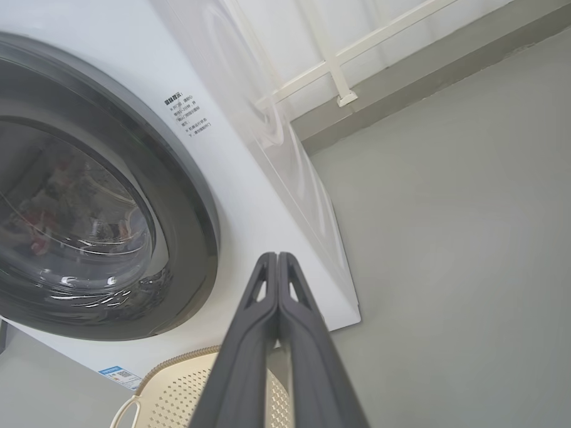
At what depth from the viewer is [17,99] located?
26.7 centimetres

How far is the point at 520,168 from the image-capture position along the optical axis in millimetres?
611

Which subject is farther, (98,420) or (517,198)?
(98,420)

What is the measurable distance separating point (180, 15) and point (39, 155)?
0.842 ft

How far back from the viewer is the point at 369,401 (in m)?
0.442

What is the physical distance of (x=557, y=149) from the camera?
0.597 metres

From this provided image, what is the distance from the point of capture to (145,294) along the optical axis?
426mm

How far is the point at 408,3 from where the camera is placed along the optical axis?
0.900m

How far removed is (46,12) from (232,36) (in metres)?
0.303

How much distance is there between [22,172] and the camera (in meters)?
0.382

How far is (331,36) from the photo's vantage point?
3.109 ft

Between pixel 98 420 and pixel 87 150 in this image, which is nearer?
pixel 87 150

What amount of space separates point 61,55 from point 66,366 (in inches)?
41.04

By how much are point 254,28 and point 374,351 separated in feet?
3.078

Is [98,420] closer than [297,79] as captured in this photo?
Yes

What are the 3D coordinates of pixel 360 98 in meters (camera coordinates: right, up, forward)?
(0.245, 0.382, 1.021)

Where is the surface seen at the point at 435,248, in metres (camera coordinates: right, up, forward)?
(0.275, -0.064, 0.578)
